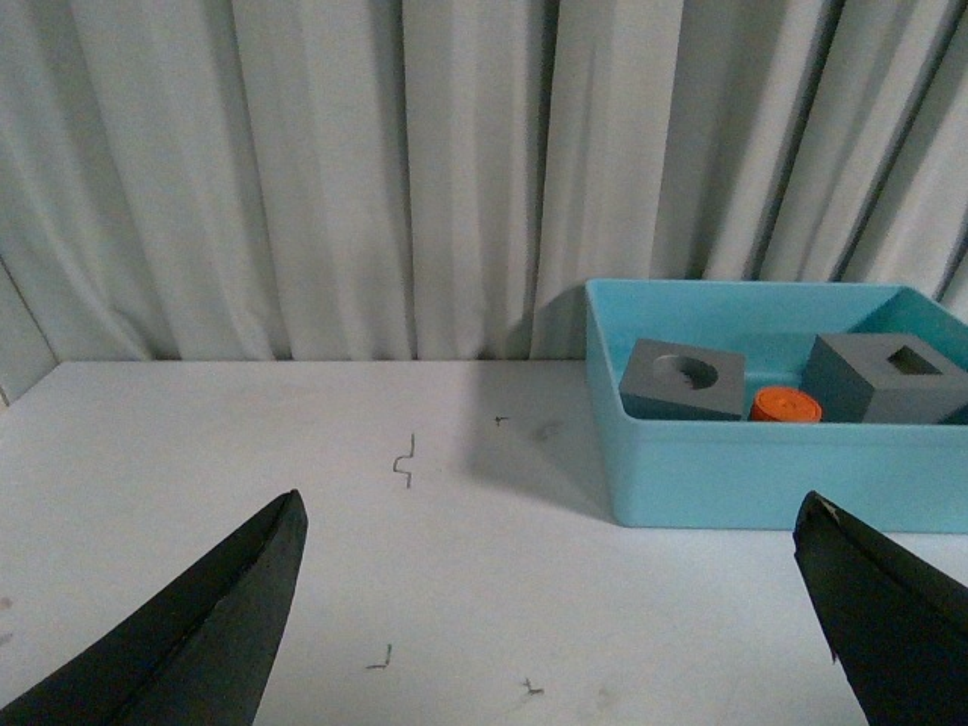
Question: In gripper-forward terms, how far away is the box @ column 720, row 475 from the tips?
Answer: That'd be 24.2 cm.

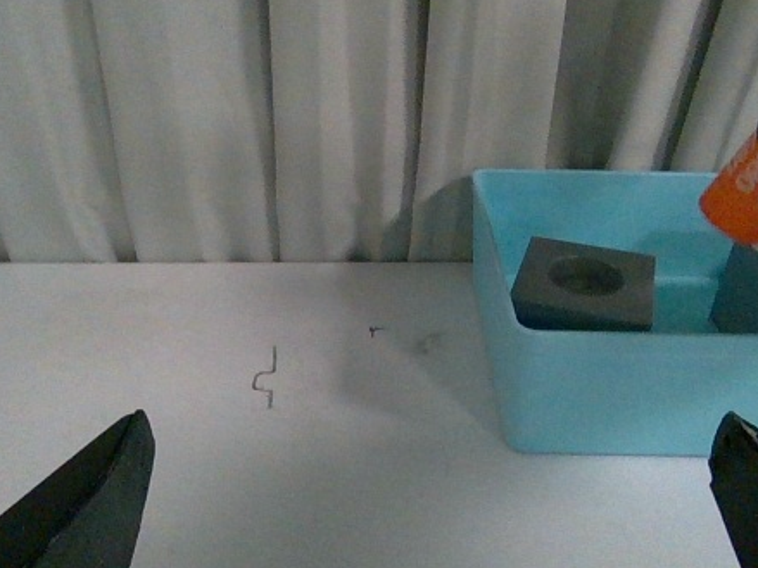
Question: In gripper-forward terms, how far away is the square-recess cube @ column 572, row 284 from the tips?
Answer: That'd be 33.0 cm.

